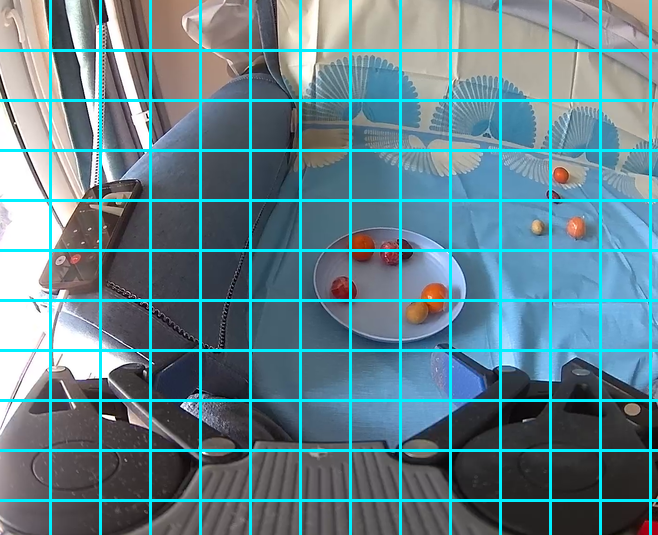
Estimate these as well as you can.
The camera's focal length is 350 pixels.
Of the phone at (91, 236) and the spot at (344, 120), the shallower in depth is the phone at (91, 236).
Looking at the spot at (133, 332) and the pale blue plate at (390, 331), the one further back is the pale blue plate at (390, 331).
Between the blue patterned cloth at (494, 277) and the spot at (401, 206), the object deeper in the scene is the spot at (401, 206).
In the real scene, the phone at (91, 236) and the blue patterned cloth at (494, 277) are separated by 20 in, point to point.
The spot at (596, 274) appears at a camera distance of 18 in.
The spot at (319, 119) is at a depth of 28 in.
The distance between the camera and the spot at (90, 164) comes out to 31 in.
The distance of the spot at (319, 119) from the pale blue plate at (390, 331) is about 21 in.
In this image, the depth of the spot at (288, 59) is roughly 26 in.
